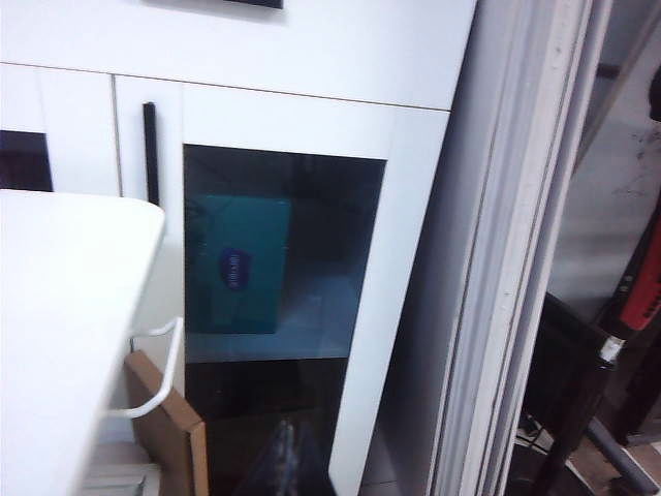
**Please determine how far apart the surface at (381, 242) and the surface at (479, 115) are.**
About 0.214 meters.

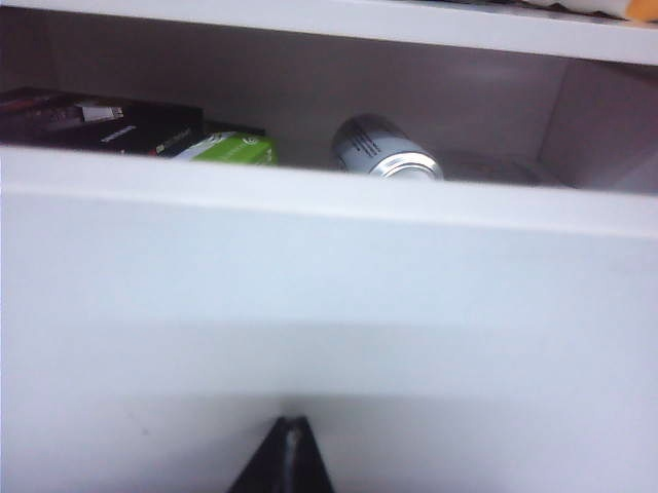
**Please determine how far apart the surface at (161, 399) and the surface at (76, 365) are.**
About 0.019 meters.

